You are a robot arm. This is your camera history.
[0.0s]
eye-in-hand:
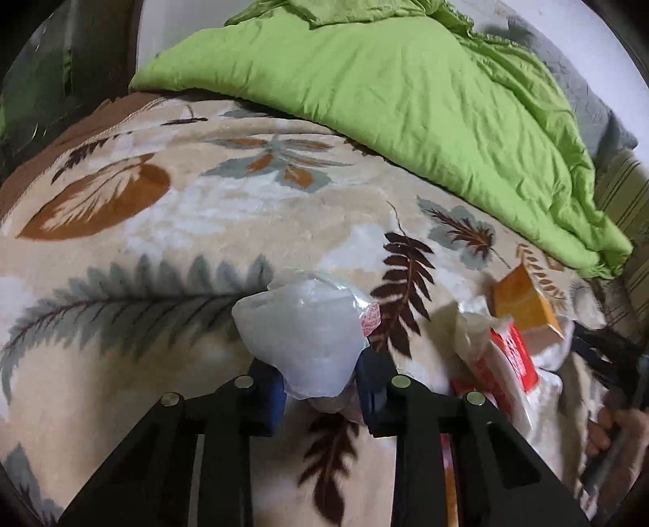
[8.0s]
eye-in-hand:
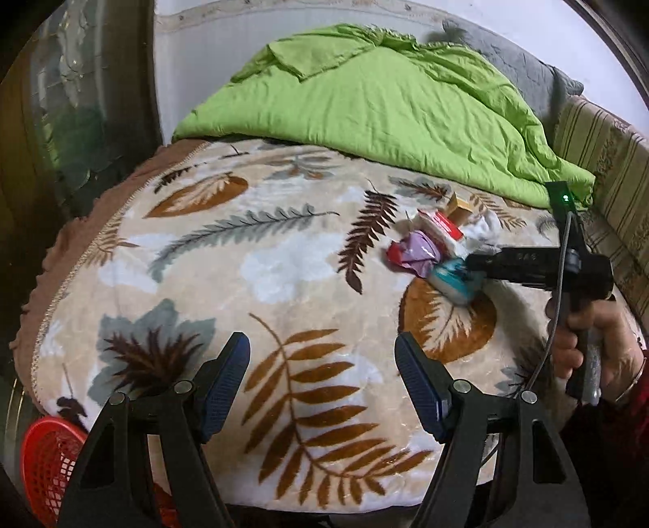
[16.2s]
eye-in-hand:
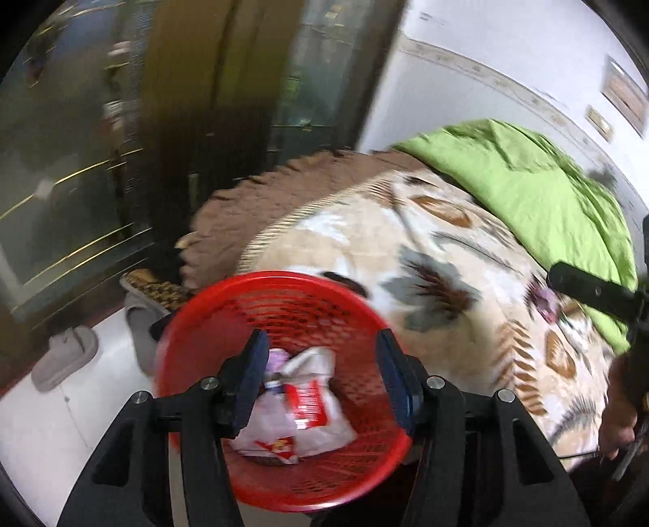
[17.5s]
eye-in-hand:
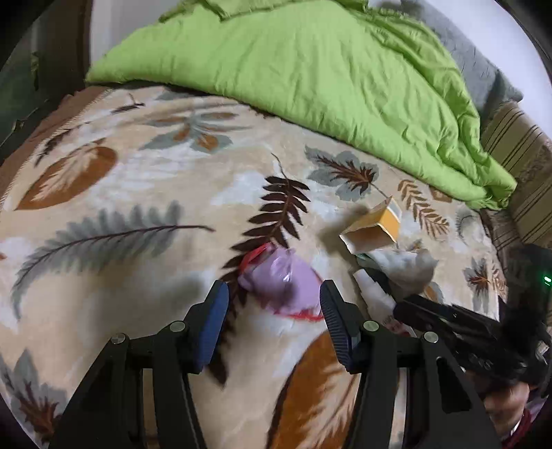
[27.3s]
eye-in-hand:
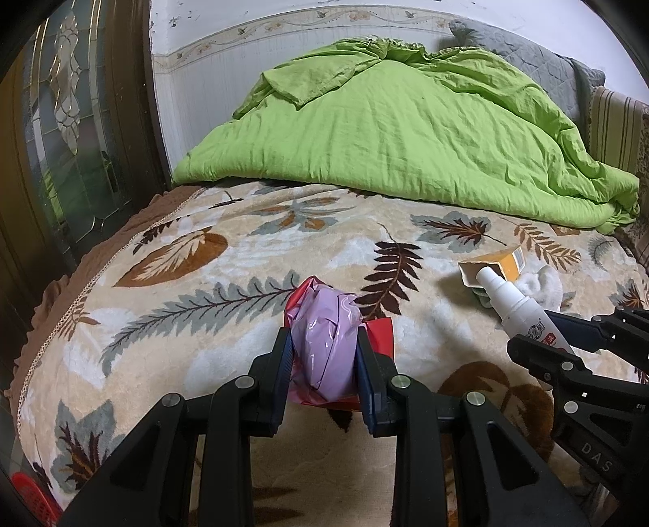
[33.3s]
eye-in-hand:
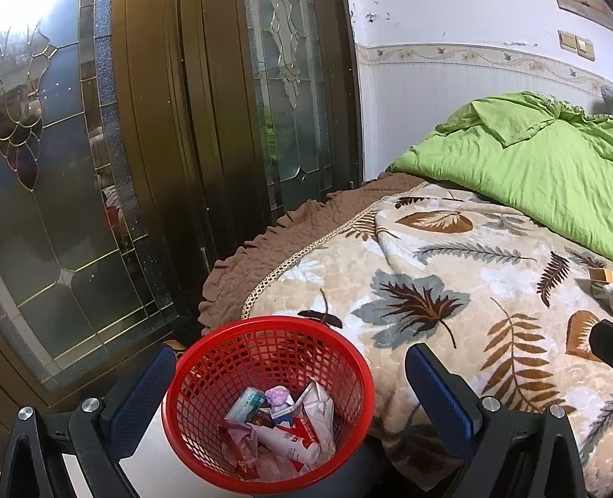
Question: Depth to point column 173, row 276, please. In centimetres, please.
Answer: About 71.5 cm.

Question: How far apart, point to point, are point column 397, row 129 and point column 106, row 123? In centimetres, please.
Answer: About 115.8 cm.

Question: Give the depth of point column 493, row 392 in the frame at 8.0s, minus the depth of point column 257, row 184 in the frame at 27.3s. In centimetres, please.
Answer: -30.9 cm.

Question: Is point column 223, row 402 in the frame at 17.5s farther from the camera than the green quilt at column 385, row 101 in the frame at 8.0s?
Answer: No.

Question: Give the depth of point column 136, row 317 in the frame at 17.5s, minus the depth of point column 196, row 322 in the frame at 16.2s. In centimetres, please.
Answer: -6.3 cm.

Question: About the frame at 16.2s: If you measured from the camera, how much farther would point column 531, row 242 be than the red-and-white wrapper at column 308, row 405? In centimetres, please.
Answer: About 31.6 cm.

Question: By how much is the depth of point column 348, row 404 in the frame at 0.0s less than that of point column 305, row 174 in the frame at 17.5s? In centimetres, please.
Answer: 17.9 cm.

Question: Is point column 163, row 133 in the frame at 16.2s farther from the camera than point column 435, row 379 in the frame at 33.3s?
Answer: Yes.

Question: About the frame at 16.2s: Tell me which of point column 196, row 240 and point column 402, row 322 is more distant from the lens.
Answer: Point column 196, row 240.

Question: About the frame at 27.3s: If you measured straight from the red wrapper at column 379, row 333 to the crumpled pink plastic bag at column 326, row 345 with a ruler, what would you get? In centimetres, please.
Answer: About 4.7 cm.

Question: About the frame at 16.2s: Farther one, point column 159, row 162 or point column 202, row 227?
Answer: Point column 159, row 162.

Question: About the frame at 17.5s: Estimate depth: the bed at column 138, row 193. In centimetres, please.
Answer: About 18.7 cm.

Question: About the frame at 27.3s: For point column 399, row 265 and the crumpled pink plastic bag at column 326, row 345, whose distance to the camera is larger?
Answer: Point column 399, row 265.

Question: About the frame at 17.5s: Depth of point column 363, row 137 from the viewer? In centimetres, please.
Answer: About 35.9 cm.

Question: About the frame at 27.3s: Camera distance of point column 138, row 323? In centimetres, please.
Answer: About 20.7 cm.

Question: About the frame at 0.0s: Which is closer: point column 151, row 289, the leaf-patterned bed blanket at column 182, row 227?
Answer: Point column 151, row 289.

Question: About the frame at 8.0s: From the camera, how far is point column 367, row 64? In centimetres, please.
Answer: About 49.4 cm.

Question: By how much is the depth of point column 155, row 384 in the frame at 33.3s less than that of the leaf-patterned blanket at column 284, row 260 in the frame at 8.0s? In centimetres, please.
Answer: 18.7 cm.

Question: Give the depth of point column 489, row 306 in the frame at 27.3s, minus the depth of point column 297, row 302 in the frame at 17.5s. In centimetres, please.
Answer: 5.9 cm.

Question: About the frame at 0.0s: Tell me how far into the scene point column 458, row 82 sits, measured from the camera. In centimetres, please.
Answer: About 31.1 cm.

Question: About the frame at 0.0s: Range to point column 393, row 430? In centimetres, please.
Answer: About 6.5 cm.

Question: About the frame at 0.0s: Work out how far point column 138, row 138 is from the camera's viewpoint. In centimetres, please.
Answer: About 19.9 cm.

